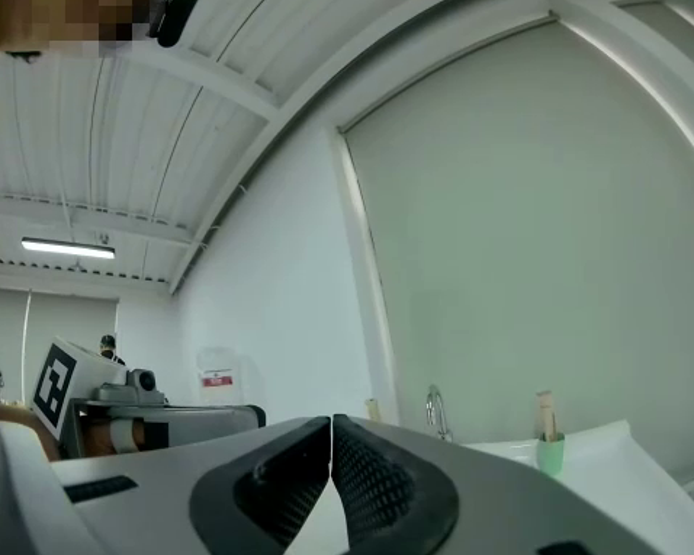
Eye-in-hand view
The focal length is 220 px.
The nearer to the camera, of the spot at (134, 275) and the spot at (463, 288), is the spot at (463, 288).
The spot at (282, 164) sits 144 cm from the camera.
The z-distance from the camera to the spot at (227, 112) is 129 cm.
